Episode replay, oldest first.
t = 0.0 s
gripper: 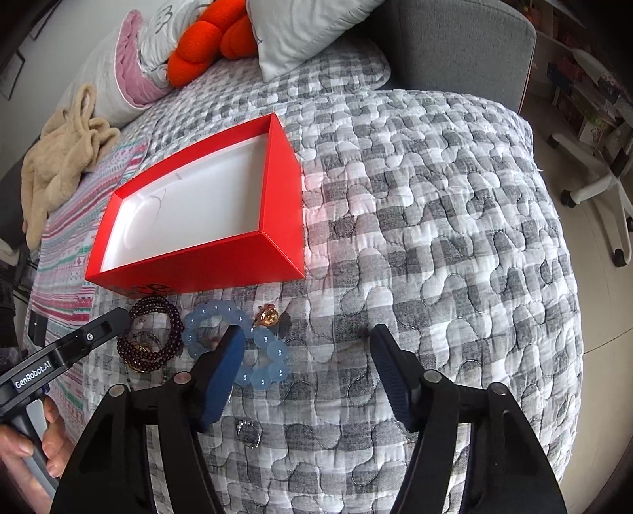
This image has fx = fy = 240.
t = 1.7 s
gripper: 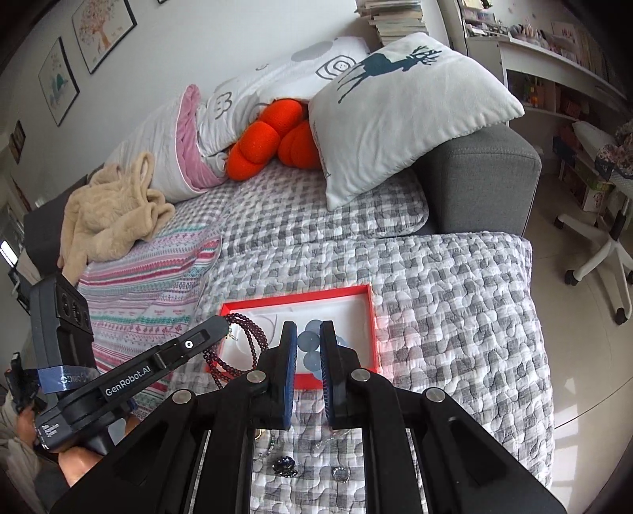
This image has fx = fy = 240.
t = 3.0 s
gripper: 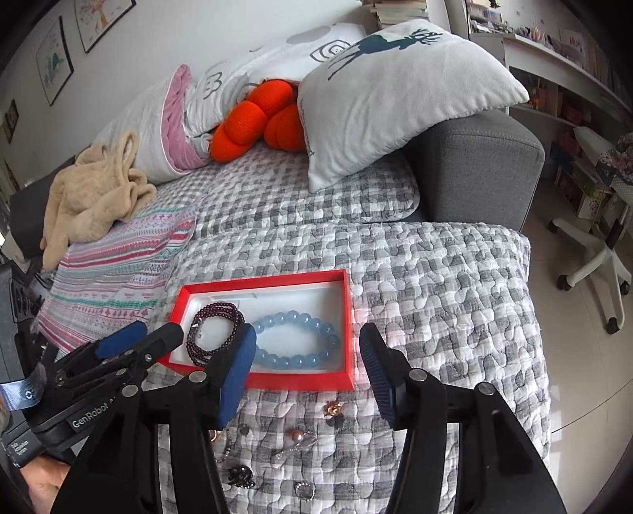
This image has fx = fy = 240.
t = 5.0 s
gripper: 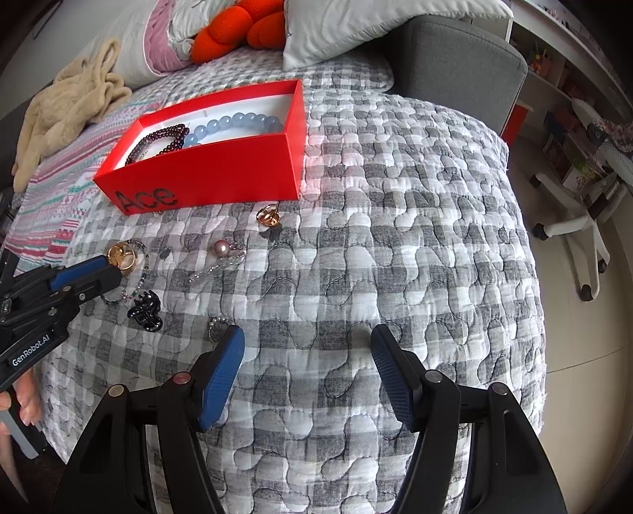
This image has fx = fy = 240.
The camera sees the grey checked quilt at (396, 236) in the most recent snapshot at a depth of 15 centimeters.
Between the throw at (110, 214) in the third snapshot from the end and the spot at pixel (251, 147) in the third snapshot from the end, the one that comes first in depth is the spot at pixel (251, 147) in the third snapshot from the end.
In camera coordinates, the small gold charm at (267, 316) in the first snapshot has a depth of 14 centimeters.
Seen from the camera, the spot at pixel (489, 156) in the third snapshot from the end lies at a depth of 24 centimeters.
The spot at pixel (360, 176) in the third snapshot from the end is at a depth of 39 centimeters.
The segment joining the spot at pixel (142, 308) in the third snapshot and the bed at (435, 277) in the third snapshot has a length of 48 centimeters.
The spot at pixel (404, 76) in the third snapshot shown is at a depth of 24 centimeters.
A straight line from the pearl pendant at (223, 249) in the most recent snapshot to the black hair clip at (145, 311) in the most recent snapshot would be 7 centimeters long.
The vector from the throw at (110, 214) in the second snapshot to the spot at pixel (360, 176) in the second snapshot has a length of 100 centimeters.
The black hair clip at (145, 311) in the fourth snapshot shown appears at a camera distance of 13 centimeters.
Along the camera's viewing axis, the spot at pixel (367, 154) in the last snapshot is 19 centimeters out.
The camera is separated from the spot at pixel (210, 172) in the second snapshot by 78 centimeters.
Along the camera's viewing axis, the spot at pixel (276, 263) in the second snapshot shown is 40 centimeters out.
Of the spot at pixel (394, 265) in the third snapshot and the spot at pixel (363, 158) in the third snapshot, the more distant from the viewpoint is the spot at pixel (363, 158) in the third snapshot.
